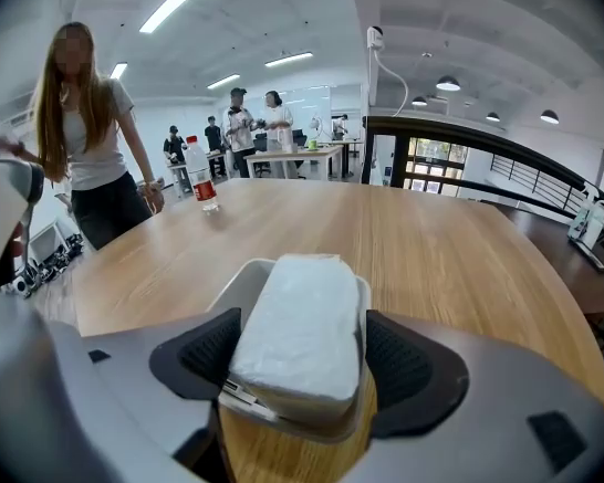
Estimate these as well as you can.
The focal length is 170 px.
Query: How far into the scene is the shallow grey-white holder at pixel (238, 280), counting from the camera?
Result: Roughly 0.5 ft.
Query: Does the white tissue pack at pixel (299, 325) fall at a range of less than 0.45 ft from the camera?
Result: Yep.
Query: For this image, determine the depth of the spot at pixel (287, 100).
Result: The spot at pixel (287, 100) sits about 12.6 ft away.
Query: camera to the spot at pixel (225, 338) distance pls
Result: Depth: 0.2 ft.
